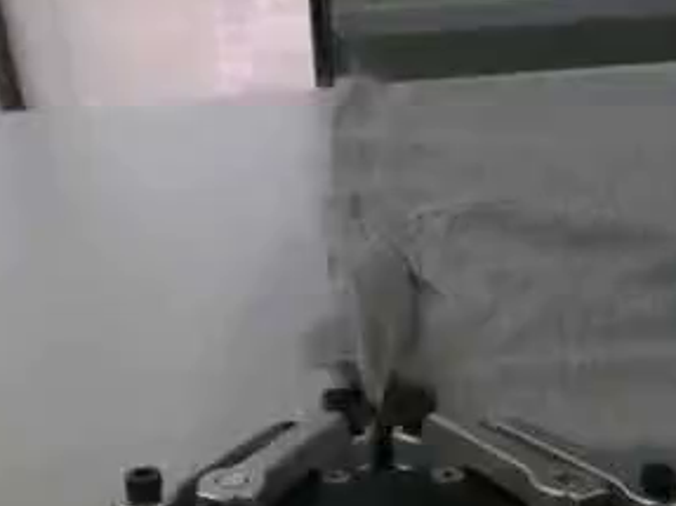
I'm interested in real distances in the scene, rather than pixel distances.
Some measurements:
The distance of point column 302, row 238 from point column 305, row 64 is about 137.6 centimeters.
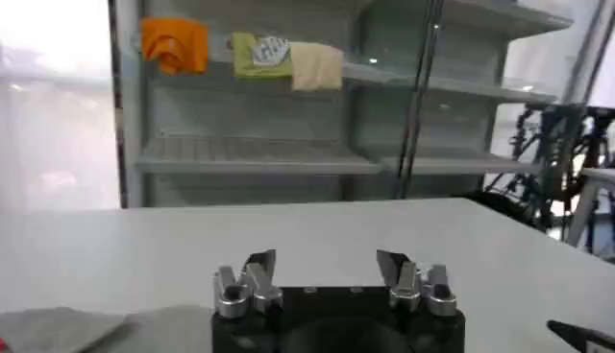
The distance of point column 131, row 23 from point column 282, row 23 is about 64.0 centimeters.
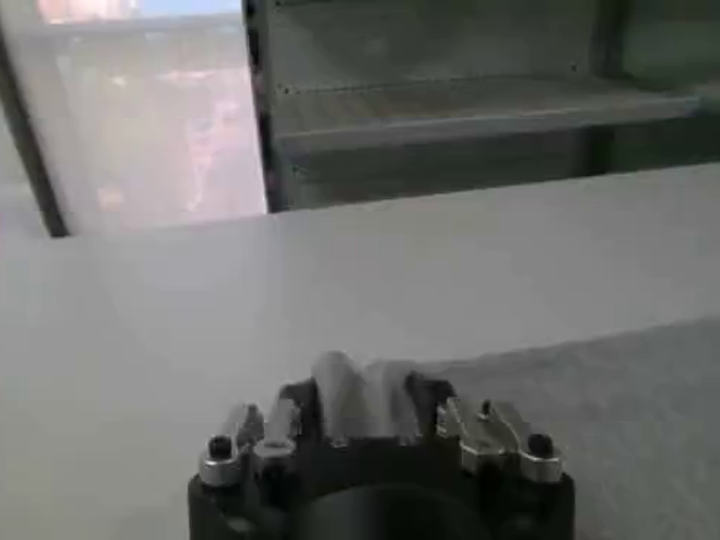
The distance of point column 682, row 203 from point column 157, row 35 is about 136.4 centimeters.
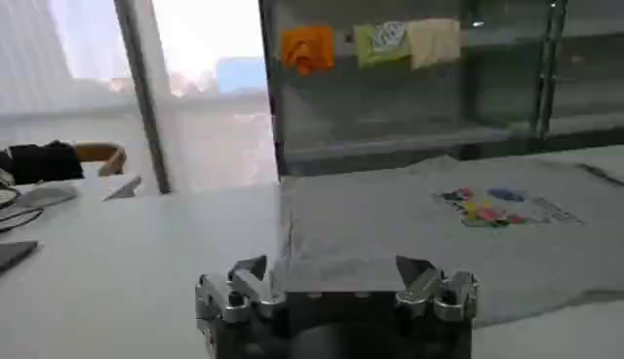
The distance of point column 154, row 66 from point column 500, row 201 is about 172.0 centimeters.
